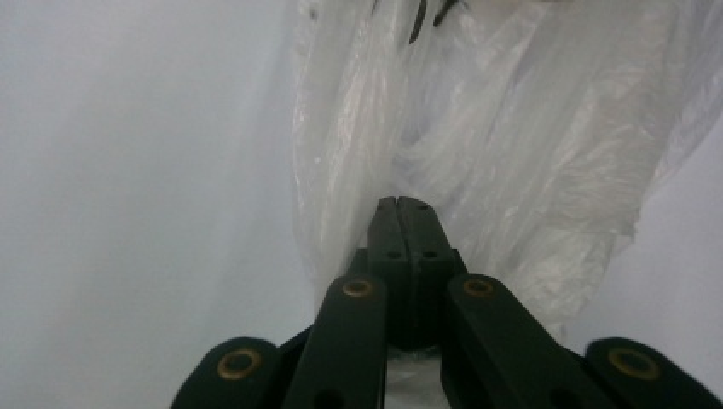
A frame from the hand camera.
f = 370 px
(1) Quick one: depth of the surface at [208, 258]?
A) 12.7 cm
B) 6.4 cm
Solution: A
(2) How far does the camera sit from the surface at [282, 316]?
A) 7.0 cm
B) 12.3 cm
Solution: B
(3) In this picture, how far from the camera is the surface at [125, 377]?
A) 11.7 cm
B) 17.2 cm
Solution: A
